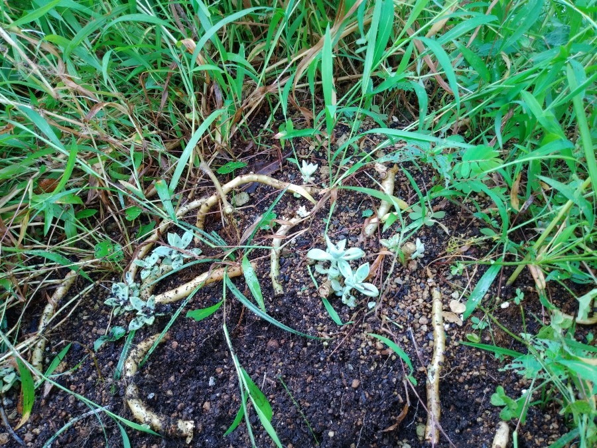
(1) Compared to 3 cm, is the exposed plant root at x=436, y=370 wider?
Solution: no
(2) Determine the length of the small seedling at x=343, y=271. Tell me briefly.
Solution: About 8.4 cm, I think.
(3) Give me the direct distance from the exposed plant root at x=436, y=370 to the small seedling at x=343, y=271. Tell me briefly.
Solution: The distance is about 14.1 cm.
